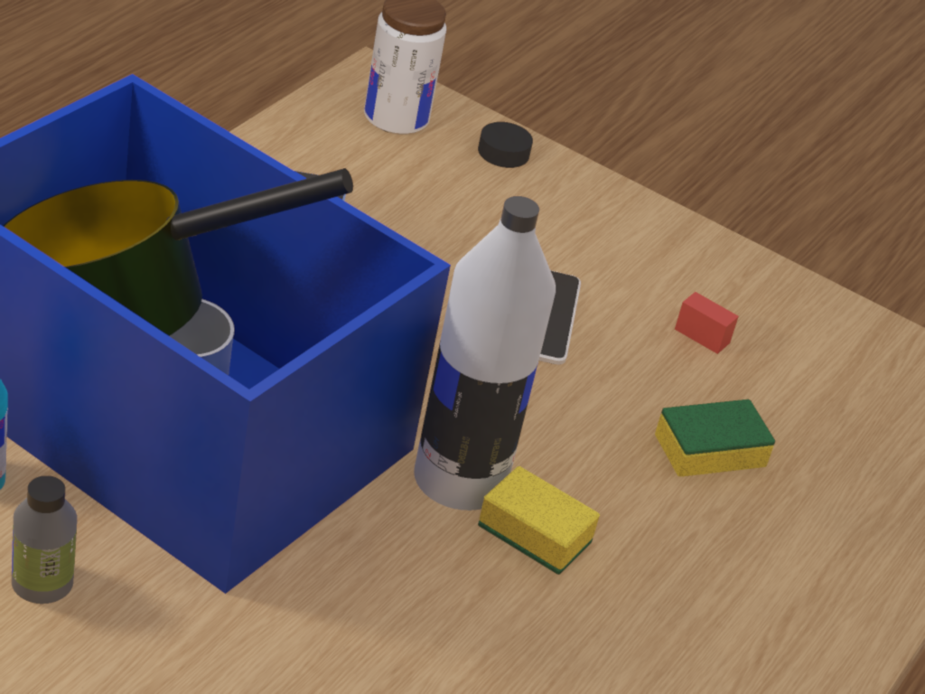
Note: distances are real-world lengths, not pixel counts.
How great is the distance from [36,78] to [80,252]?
1.646m

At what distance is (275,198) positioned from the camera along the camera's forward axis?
5.616ft

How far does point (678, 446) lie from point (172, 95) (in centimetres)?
179.2

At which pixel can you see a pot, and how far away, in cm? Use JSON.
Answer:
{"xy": [162, 257], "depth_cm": 174.1}

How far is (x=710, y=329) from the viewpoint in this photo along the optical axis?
2051 mm

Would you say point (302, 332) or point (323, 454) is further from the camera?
point (302, 332)

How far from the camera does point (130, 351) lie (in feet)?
5.343

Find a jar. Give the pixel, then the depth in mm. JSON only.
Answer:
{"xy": [405, 65], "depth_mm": 2207}

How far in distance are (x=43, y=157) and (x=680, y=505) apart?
66.7 cm

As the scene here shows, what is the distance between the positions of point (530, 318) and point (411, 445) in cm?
23.7

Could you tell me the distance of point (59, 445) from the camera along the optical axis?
175.4cm

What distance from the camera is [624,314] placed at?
6.843 feet

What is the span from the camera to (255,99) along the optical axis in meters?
3.490

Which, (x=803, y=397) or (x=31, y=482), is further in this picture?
(x=803, y=397)

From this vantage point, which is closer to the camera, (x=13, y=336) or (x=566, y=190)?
(x=13, y=336)

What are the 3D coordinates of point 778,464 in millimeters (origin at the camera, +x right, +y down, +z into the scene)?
(305, 114, 1944)

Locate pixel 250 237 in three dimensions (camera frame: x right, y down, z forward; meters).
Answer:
(-0.197, -0.102, 1.867)

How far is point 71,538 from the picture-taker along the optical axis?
1631 millimetres

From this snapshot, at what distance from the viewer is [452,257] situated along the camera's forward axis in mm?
2112
